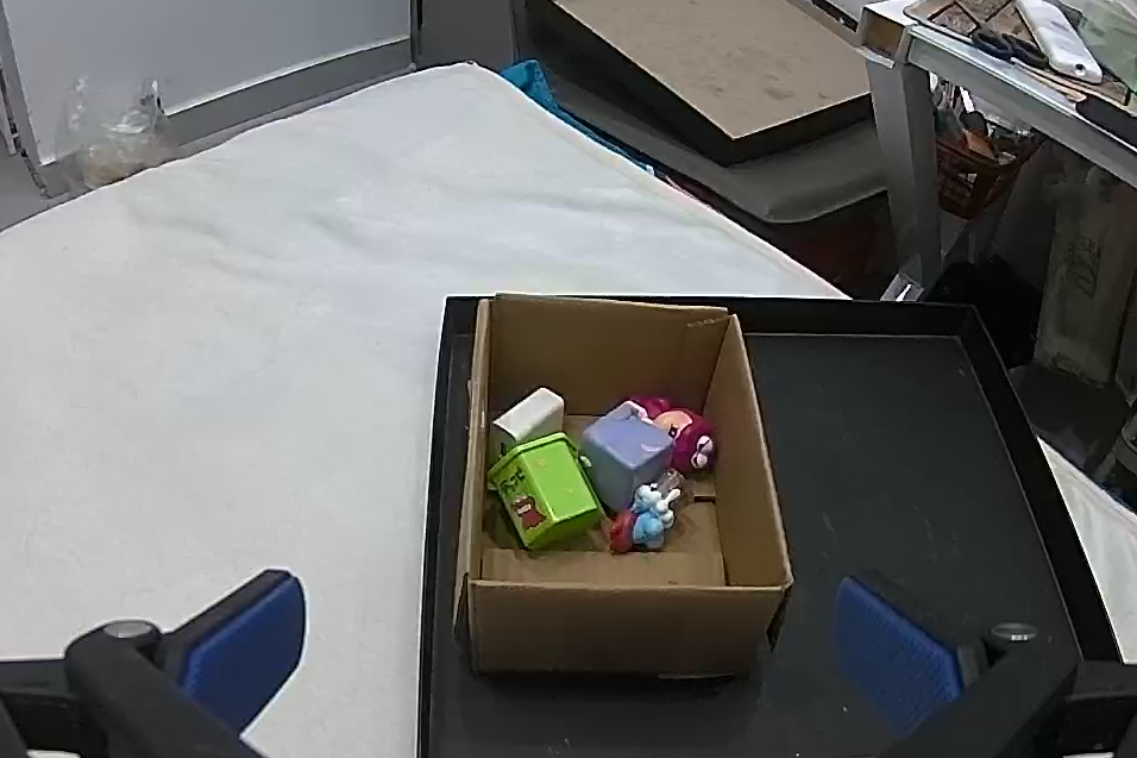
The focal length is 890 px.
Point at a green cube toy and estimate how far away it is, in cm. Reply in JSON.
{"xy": [545, 496], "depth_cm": 45.0}
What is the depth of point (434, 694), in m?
0.417
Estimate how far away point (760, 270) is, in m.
0.677
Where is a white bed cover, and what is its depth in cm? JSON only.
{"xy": [108, 351], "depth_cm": 57.9}
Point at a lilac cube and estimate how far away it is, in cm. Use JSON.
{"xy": [628, 455], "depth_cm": 47.0}
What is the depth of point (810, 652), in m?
0.447
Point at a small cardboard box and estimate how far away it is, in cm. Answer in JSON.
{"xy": [751, 458], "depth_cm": 44.4}
